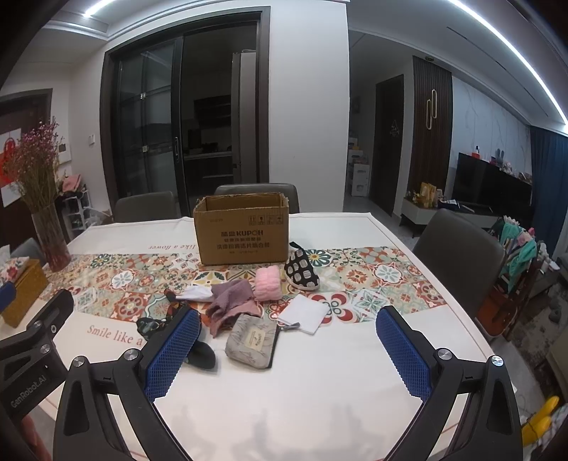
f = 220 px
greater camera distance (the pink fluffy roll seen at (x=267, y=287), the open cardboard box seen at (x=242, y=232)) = open cardboard box
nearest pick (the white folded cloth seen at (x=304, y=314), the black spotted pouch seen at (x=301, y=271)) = white folded cloth
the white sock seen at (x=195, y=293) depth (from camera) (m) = 0.449
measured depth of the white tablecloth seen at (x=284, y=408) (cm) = 24.8
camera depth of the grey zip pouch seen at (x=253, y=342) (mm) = 335
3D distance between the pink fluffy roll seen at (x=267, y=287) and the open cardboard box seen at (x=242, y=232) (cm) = 16.7
